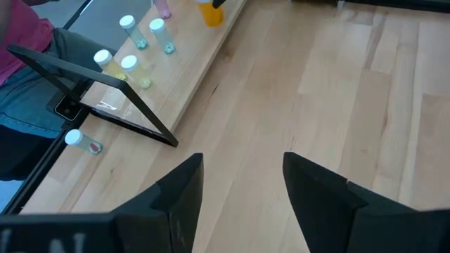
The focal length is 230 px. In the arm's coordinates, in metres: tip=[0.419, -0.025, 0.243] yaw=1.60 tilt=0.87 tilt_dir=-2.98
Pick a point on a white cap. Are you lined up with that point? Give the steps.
White cap: pixel (74, 136)
Going straight down, the gripper lands at: (258, 221)
Offset right in the image ~ -0.286 m
Offset up in the image ~ 0.124 m
Image right, in the arm's axes = (cos(yaw), sin(yaw)) = (cos(1.60), sin(1.60)) = (-0.029, 1.000)
Image up, in the arm's axes = (-sin(yaw), cos(yaw)) = (-1.000, -0.029)
Move = offset right * image right + offset up * image up = -0.286 * (-0.029, 1.000) + 0.124 * (-1.000, -0.029) = (-0.116, -0.290) m
Target = tip + move = (0.419, -0.025) + (-0.116, -0.290) = (0.303, -0.315) m
Distance to move = sqrt((-0.116)**2 + (-0.290)**2) = 0.312 m
Lined up (within 0.02 m)? 0.312 >= 0.02, so no
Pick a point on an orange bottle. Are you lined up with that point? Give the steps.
Orange bottle: pixel (213, 14)
Going straight down, the gripper lands at: (258, 221)
Offset right in the image ~ -0.055 m
Offset up in the image ~ 0.341 m
Image right, in the arm's axes = (cos(yaw), sin(yaw)) = (cos(1.60), sin(1.60)) = (-0.029, 1.000)
Image up, in the arm's axes = (-sin(yaw), cos(yaw)) = (-1.000, -0.029)
Move = offset right * image right + offset up * image up = -0.055 * (-0.029, 1.000) + 0.341 * (-1.000, -0.029) = (-0.339, -0.065) m
Target = tip + move = (0.419, -0.025) + (-0.339, -0.065) = (0.080, -0.090) m
Distance to move = sqrt((-0.339)**2 + (-0.065)**2) = 0.345 m
Lined up (within 0.02 m)? 0.345 >= 0.02, so no
